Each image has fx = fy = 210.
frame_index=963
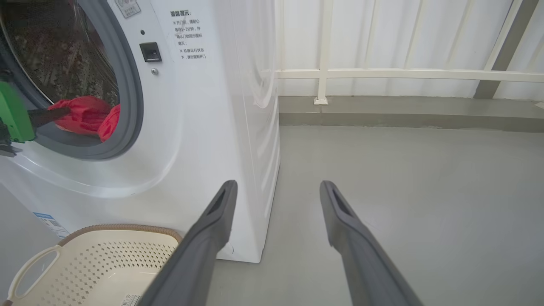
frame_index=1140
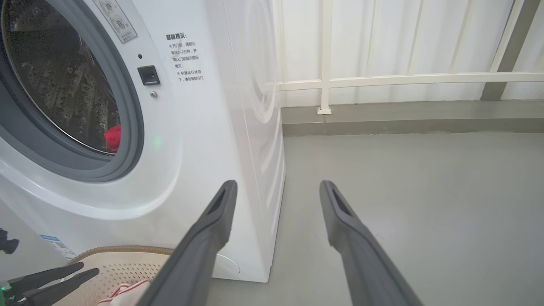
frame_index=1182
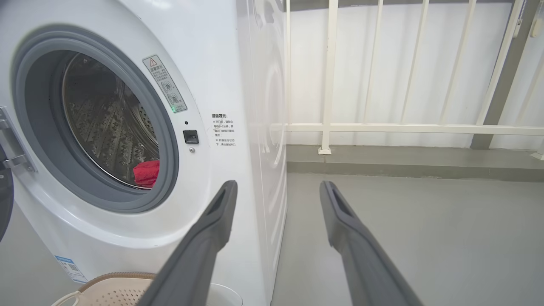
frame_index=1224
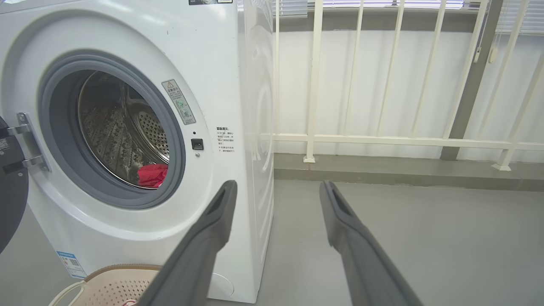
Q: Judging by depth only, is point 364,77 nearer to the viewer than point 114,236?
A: No
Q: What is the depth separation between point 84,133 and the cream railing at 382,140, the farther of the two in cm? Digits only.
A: 68.7
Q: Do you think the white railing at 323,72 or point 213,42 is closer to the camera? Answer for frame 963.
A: point 213,42
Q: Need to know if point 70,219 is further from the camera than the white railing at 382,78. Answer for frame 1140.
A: No
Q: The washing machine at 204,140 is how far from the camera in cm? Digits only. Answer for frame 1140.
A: 26.8
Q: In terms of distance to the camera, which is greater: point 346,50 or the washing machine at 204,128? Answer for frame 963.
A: point 346,50
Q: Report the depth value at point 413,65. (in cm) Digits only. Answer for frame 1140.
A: 96.8
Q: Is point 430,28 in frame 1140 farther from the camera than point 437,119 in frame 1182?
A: No
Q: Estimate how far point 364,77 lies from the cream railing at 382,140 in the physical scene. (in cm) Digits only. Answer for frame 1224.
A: 37.4
